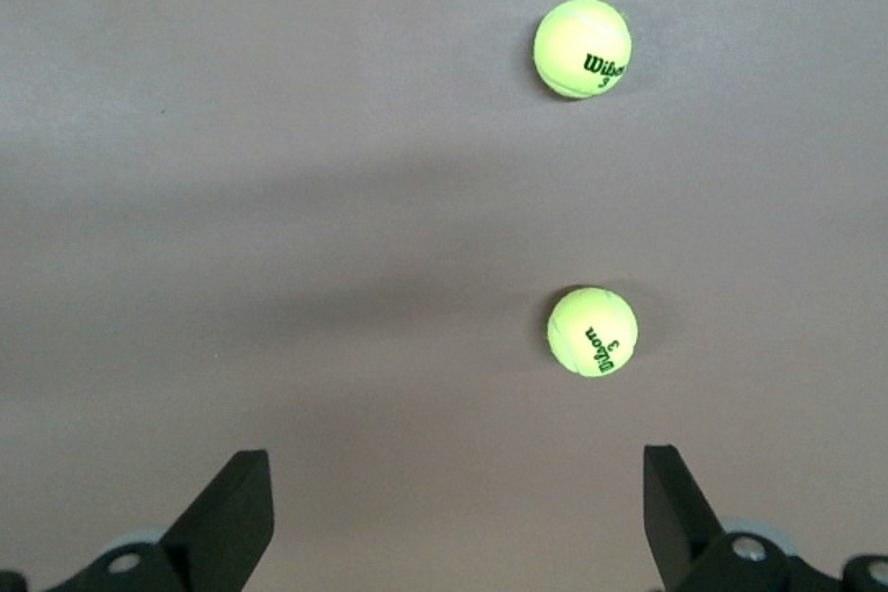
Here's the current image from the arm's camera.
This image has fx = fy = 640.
With respect to the gripper tips, the lateral displacement of the yellow-green tennis ball at (581, 53) is 68 mm to the right.
Going by the hand-eye camera, the hand must shift toward the yellow-green tennis ball at (581, 53) up.
The gripper's remaining advance to be level with the yellow-green tennis ball at (581, 53) is 272 mm.
